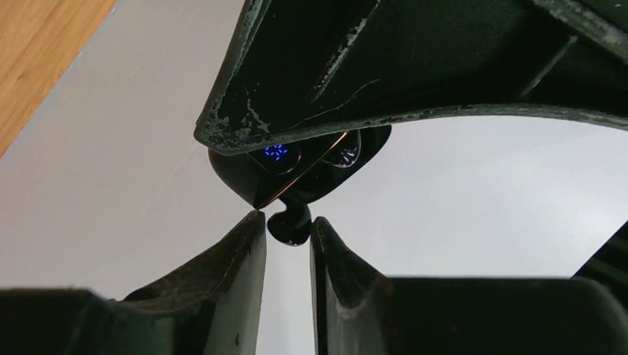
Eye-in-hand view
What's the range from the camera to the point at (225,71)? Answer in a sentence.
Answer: The point at (225,71) appears at a camera distance of 3.9 in.
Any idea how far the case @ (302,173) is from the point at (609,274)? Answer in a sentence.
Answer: In the real scene, the case @ (302,173) and the point at (609,274) are separated by 95.3 in, point to point.
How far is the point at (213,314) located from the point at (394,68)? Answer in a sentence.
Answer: The point at (213,314) and the point at (394,68) are 2.6 in apart.
